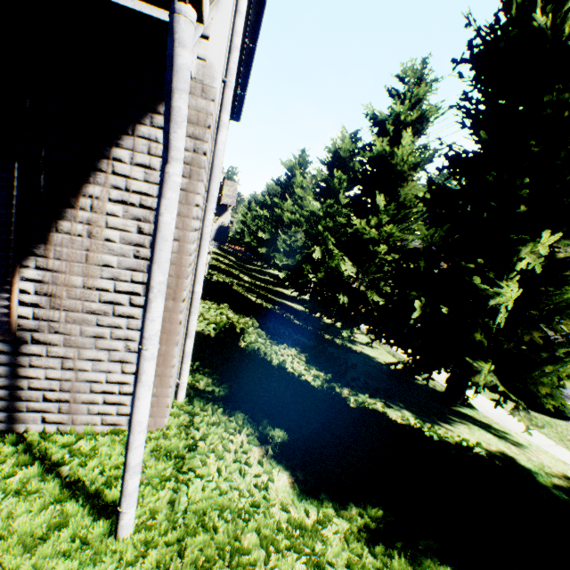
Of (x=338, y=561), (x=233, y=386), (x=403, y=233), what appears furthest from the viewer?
(x=403, y=233)

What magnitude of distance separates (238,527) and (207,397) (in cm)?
167

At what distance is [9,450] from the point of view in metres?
2.49

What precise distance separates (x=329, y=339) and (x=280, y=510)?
7580 mm

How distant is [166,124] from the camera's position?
4.83 feet

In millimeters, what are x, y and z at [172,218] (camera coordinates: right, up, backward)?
(-651, 383, -1646)

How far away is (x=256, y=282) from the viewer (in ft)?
71.9

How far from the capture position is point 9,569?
164 centimetres

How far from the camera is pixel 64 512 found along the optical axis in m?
2.01

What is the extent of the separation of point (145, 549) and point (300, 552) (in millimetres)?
1200

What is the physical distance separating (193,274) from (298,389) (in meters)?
2.72

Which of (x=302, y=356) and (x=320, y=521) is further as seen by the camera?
(x=302, y=356)

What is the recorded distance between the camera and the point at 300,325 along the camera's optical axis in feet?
35.3

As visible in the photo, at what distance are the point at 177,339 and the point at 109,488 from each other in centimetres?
128

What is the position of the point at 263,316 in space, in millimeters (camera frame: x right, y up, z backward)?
(-750, -1087, -9797)

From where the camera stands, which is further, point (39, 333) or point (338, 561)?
point (39, 333)

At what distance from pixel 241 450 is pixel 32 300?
2.53 m

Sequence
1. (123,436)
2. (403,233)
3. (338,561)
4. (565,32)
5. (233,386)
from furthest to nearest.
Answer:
(403,233) → (565,32) → (233,386) → (123,436) → (338,561)

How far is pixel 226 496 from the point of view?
2.60 meters

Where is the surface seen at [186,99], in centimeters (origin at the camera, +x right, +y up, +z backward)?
(-50, 94, -144)

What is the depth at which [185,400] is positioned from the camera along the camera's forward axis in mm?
3633

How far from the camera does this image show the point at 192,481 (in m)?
2.57

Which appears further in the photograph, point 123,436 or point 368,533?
point 123,436
